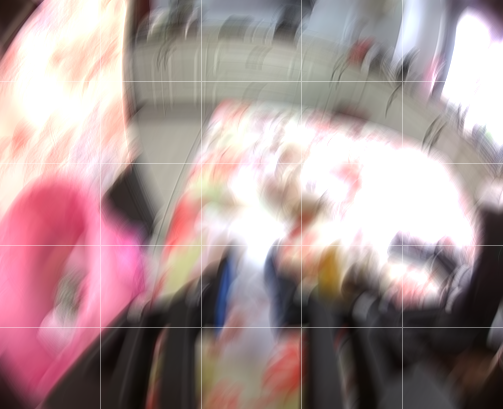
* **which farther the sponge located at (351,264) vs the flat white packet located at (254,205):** the flat white packet
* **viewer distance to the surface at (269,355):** 0.137 metres
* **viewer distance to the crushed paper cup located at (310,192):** 0.200 metres
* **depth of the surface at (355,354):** 0.048 metres
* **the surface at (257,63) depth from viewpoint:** 1.211 metres
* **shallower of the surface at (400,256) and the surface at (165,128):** the surface at (400,256)
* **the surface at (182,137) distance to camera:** 1.356 metres
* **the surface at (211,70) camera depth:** 1.264 metres
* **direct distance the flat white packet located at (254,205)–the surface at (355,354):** 0.172 metres
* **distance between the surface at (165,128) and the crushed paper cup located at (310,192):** 1.598 metres
